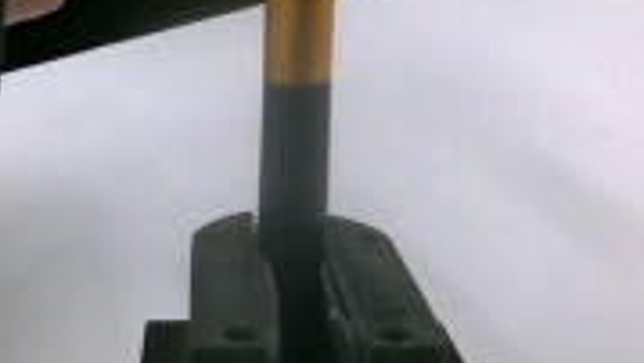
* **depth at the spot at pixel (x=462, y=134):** 38.0 cm
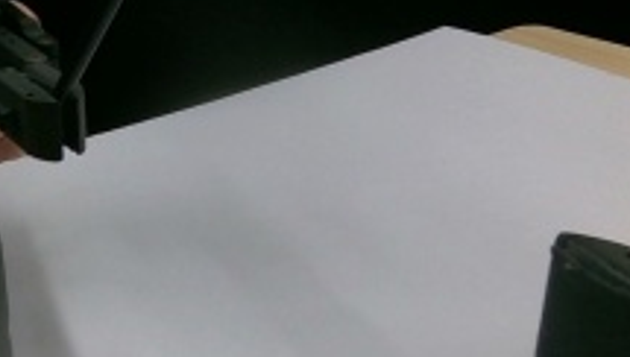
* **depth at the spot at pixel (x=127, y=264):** 36.4 cm
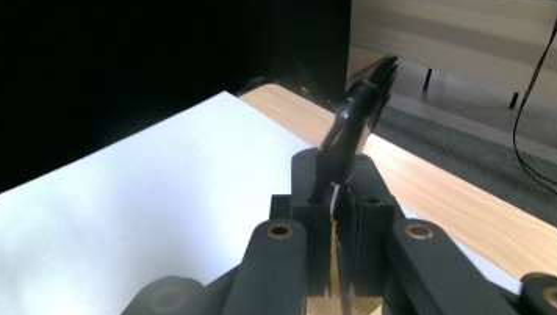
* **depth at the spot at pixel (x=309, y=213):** 8.0 cm
